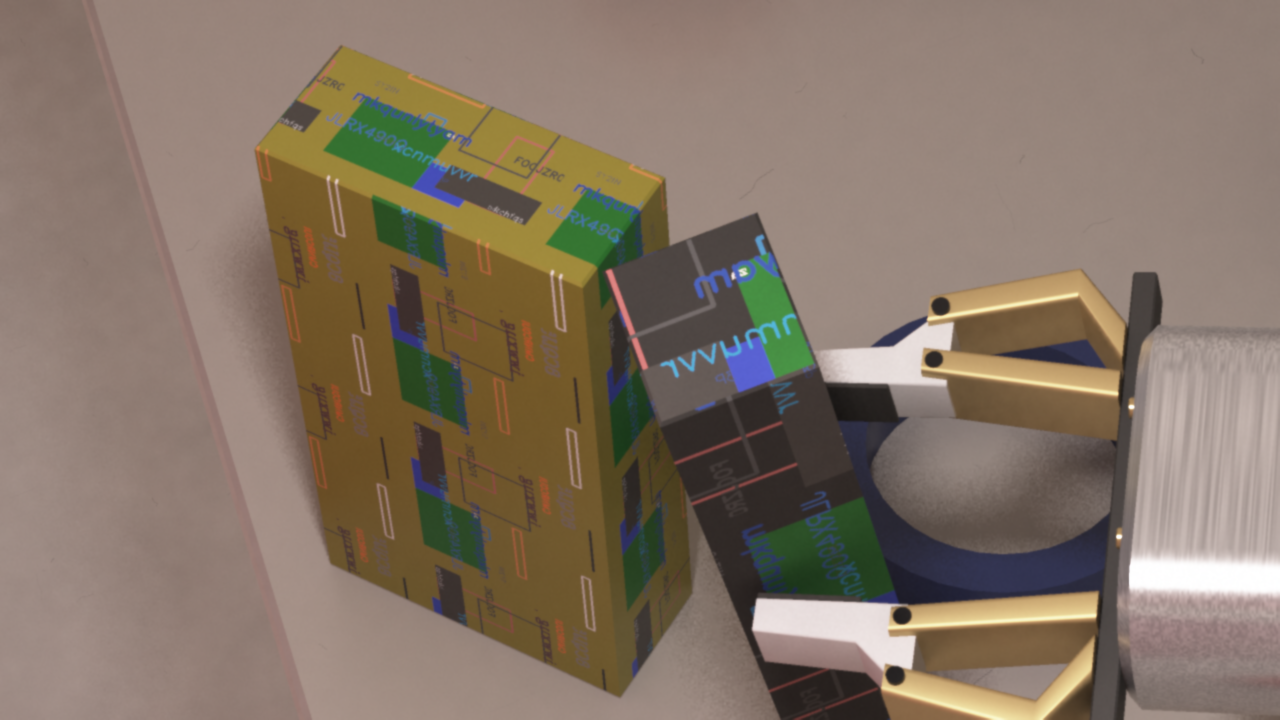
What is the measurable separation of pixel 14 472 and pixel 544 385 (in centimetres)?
126.7

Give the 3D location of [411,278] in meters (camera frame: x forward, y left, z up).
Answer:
(1.023, 0.058, 0.021)

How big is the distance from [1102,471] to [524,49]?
0.792 feet

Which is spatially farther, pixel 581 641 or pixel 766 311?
pixel 581 641

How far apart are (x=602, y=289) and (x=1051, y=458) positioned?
0.22m

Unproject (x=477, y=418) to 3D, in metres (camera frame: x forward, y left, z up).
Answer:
(1.056, 0.042, -0.015)

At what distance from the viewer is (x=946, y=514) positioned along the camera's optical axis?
115.9 centimetres

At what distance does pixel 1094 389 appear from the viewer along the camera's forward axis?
0.96 metres

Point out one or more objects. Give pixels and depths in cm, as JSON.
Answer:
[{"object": "box", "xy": [476, 365], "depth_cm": 103.7}]

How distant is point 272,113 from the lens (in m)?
1.27

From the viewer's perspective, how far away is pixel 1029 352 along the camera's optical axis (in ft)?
3.84

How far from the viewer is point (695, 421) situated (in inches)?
35.04

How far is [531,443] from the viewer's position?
3.447 ft

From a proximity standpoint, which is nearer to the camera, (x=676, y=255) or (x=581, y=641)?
(x=676, y=255)

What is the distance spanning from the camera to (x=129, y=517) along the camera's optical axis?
222.7 cm

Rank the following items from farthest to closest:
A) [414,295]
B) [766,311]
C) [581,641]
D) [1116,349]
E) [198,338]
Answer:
[198,338] > [581,641] > [414,295] > [1116,349] > [766,311]

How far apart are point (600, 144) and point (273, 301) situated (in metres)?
0.11

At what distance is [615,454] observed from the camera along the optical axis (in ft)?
3.44
